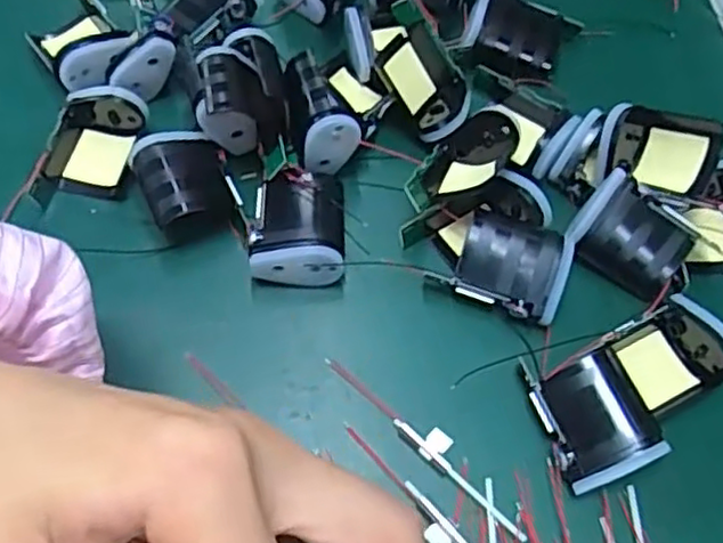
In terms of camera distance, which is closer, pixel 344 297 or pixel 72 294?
pixel 72 294

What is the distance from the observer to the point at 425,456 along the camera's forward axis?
273mm

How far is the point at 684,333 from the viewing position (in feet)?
0.956

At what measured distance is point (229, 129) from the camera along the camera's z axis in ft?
1.034

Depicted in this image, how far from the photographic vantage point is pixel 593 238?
296 mm

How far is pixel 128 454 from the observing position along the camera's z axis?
0.149 m

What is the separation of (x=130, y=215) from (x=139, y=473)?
0.608ft

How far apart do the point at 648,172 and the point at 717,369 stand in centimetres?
8.8

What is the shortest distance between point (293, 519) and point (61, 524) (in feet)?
0.161

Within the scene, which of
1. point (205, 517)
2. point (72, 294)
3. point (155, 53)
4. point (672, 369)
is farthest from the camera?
point (155, 53)

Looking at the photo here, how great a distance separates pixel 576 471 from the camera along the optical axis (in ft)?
0.867

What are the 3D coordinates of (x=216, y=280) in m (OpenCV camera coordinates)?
(-0.060, 0.004, 0.313)

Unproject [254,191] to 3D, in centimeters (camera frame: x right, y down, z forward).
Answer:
(-4.3, -3.3, 30.9)

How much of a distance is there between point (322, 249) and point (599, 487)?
132mm

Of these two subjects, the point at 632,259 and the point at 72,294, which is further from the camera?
the point at 632,259

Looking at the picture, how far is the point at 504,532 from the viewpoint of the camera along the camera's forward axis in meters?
0.260

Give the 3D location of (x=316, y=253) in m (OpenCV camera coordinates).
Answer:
(-0.017, -0.007, 0.287)

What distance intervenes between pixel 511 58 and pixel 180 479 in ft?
0.842

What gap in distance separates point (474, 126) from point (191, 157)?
118mm

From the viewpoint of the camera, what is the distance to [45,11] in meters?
0.369

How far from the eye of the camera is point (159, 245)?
12.19 inches

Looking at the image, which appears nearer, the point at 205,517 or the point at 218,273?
the point at 205,517

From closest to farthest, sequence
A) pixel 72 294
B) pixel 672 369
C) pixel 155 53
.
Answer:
pixel 72 294 → pixel 672 369 → pixel 155 53
